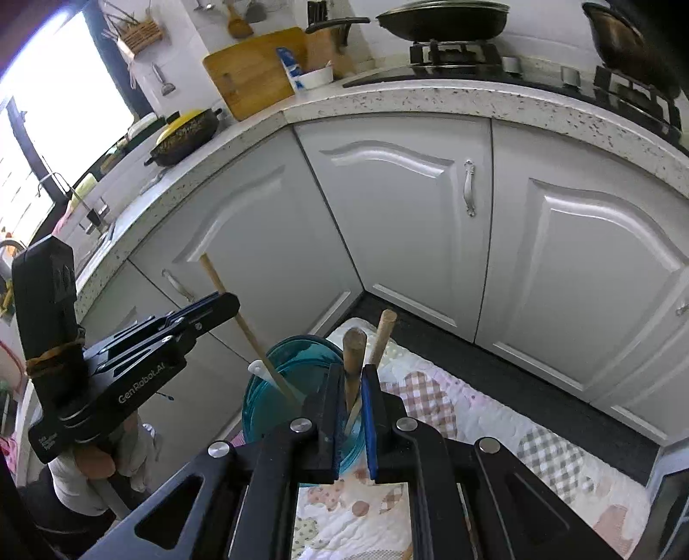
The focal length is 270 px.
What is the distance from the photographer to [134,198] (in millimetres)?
671

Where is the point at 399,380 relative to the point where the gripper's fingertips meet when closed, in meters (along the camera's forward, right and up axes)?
(0.186, 0.064, -0.056)

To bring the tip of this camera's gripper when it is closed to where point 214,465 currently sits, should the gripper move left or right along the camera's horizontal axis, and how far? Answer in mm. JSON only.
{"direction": "left", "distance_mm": 38}

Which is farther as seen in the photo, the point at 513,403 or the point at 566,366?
the point at 513,403

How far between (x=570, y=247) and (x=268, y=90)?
35.98 inches

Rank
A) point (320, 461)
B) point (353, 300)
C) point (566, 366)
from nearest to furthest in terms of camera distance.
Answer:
point (320, 461) → point (566, 366) → point (353, 300)

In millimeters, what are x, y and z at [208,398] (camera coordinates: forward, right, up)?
(647, -395, -263)

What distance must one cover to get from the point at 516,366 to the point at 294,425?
2.695 feet

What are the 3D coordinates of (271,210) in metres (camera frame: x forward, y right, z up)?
(0.595, -0.182, 0.229)

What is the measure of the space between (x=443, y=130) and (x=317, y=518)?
55.1cm

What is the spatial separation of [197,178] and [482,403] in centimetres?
58.4

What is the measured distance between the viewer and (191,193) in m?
0.42

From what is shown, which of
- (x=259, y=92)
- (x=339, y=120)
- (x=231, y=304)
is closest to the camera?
(x=231, y=304)

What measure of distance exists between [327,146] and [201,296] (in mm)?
438

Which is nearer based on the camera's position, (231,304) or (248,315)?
(231,304)

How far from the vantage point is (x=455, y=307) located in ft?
2.24

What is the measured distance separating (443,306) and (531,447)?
543 mm

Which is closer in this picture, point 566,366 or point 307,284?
point 566,366

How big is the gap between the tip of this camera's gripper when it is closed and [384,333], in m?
0.03

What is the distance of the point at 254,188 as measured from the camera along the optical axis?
20.91 inches

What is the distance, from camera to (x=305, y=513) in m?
0.24

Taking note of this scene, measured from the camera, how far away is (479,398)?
26.9cm

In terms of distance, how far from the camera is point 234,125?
63.8 cm

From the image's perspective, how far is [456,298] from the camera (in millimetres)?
650

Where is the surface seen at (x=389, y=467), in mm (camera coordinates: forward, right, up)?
(64, 12, -46)

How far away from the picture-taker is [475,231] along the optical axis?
0.44m

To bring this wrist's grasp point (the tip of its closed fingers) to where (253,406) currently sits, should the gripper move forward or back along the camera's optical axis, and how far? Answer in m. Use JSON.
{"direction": "forward", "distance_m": 0.096}
